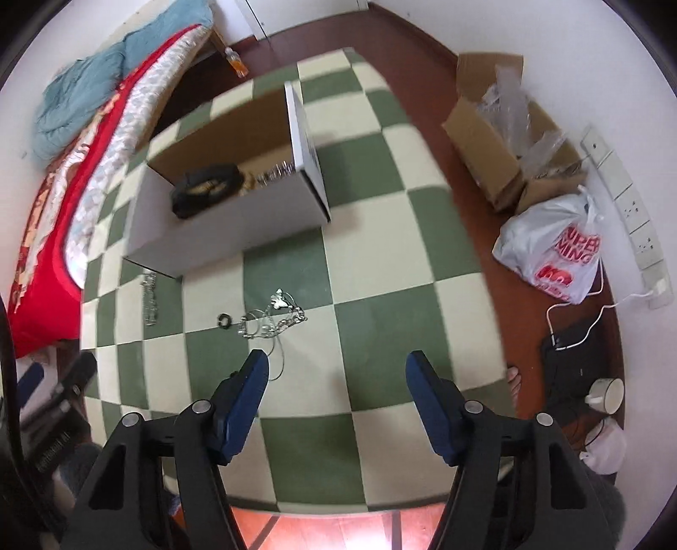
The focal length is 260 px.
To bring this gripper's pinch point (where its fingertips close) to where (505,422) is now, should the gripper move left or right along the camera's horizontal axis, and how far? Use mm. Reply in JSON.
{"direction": "right", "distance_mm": 56}

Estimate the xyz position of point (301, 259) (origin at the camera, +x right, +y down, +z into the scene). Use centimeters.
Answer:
(-2.9, -2.3, 21.1)

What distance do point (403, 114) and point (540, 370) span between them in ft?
2.152

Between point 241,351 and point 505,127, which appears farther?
point 505,127

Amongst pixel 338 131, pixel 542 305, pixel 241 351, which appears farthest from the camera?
pixel 542 305

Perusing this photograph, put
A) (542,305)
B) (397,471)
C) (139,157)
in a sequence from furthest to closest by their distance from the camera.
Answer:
1. (542,305)
2. (139,157)
3. (397,471)

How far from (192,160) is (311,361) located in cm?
24.5

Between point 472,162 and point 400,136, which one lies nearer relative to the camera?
point 400,136

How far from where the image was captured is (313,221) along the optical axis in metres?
0.206

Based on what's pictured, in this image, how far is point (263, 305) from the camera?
20.9 cm

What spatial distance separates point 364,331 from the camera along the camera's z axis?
0.609ft

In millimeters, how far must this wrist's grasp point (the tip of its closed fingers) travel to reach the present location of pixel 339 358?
58

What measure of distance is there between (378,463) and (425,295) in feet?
0.425

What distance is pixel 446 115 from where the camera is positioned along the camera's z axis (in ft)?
2.421

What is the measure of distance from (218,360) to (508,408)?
241mm

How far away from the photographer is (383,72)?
87.2 centimetres

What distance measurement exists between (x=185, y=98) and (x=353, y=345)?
2.059m

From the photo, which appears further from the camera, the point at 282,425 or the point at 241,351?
the point at 241,351

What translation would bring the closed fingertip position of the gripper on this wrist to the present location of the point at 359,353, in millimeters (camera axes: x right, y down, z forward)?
(15, 10, 53)

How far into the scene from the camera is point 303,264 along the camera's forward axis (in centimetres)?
21.0

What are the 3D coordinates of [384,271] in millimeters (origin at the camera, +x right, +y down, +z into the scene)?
(36, -12, 193)

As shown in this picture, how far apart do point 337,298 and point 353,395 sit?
2.86 inches

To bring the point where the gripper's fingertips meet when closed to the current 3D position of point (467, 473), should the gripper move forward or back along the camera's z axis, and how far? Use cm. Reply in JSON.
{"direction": "back", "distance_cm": 8.2}

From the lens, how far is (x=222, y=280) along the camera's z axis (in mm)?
226

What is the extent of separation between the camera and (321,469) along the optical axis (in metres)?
0.166

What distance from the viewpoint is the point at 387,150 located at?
219mm

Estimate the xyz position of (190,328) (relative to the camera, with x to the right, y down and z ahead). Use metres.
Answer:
(-0.142, 0.040, 0.223)
